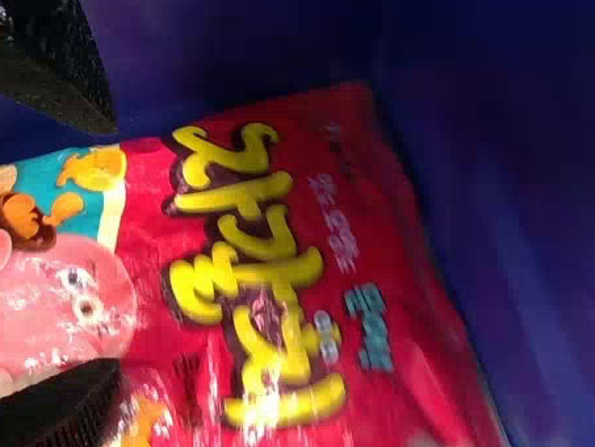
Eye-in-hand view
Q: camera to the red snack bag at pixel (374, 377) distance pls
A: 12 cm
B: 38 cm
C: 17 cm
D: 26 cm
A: C
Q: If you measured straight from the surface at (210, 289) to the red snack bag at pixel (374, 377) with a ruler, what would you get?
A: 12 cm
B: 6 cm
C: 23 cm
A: B
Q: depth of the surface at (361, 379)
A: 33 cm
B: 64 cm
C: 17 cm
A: C
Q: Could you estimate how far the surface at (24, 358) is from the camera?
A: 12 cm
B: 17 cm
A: B
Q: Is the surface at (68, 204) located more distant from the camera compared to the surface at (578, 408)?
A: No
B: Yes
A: B
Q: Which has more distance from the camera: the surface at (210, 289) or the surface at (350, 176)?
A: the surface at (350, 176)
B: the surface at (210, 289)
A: A
